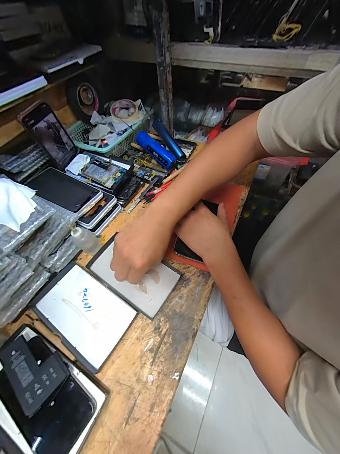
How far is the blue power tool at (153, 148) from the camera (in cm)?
51.0
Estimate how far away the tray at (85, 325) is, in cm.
31.5
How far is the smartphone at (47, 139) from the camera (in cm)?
41.8
